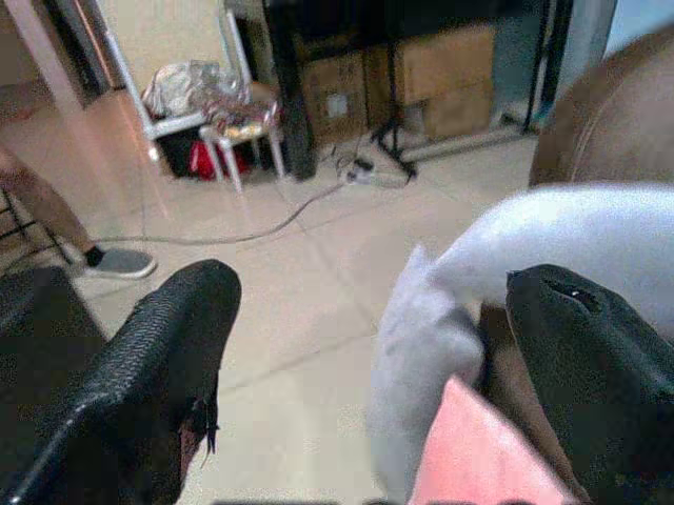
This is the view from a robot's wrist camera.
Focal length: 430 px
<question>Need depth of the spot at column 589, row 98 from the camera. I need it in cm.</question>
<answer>approximately 62.5 centimeters</answer>
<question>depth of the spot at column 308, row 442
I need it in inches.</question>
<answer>approximately 35.4 inches</answer>
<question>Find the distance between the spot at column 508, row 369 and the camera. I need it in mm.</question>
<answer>approximately 557 millimeters</answer>
